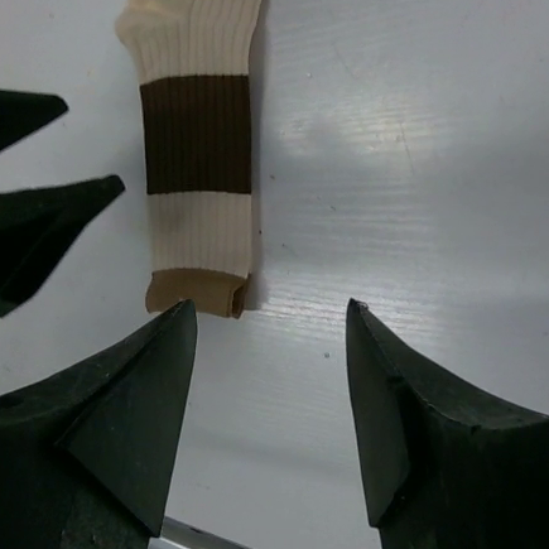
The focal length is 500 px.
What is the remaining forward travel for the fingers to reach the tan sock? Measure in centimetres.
20.7
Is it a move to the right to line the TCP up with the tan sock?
no
